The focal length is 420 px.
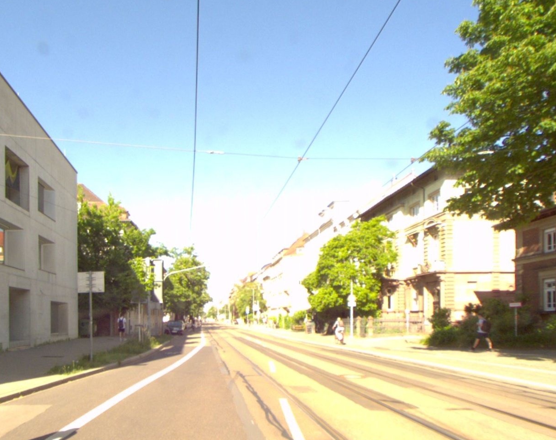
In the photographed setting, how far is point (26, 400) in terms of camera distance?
834cm

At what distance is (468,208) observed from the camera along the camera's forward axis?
16643 millimetres

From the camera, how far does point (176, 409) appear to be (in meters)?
7.09

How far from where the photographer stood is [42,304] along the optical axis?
21681 mm

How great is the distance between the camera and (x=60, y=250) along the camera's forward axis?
997 inches

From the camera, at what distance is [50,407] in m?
7.54

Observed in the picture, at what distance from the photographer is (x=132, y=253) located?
1384 inches

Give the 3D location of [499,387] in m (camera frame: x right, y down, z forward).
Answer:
(5.09, 3.91, 9.87)

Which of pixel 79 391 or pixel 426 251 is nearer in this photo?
pixel 79 391

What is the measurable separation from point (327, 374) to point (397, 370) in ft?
7.83

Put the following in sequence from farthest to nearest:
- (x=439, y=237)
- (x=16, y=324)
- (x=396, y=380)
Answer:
(x=439, y=237)
(x=16, y=324)
(x=396, y=380)

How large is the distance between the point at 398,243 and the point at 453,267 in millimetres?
7788

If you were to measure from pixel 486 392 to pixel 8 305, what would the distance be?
19108 millimetres

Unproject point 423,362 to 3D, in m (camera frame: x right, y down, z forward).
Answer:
(5.15, 5.14, 15.10)

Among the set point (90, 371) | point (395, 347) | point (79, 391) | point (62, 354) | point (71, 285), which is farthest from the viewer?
point (71, 285)

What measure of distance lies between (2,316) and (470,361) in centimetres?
1998

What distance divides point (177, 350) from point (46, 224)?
10.9 metres

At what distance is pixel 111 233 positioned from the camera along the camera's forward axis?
109 feet

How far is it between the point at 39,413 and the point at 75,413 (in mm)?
752

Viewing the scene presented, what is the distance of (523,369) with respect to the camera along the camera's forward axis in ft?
46.4

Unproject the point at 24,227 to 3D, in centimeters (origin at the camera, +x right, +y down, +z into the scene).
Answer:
(-1303, 26, 2042)

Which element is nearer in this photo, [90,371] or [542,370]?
[90,371]

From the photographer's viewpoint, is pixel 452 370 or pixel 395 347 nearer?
pixel 452 370
